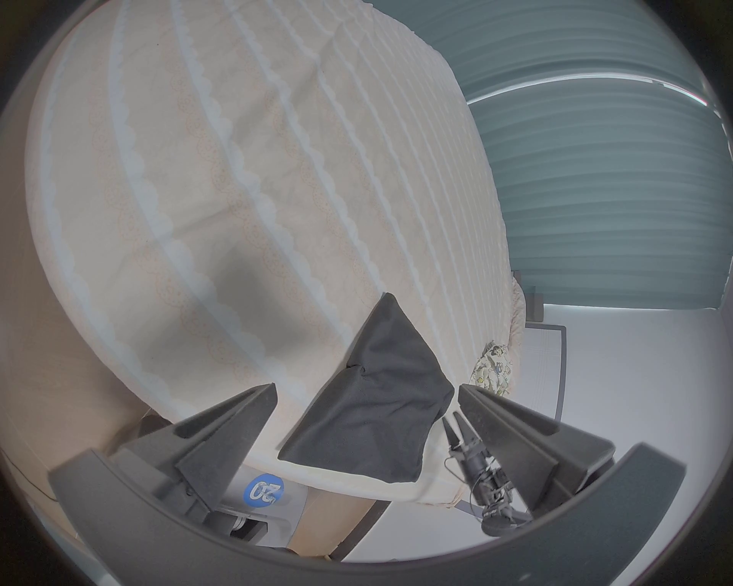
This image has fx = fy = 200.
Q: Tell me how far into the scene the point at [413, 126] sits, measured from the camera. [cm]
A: Estimated at 31.4 centimetres.
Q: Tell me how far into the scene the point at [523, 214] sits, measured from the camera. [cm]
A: Estimated at 118.7 centimetres.
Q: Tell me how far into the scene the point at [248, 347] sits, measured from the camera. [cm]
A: Estimated at 14.1 centimetres.
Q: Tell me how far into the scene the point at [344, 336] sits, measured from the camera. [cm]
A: Estimated at 21.0 centimetres.
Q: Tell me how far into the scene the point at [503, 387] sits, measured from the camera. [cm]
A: Estimated at 62.2 centimetres.
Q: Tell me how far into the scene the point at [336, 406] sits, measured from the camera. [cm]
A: Estimated at 17.8 centimetres.
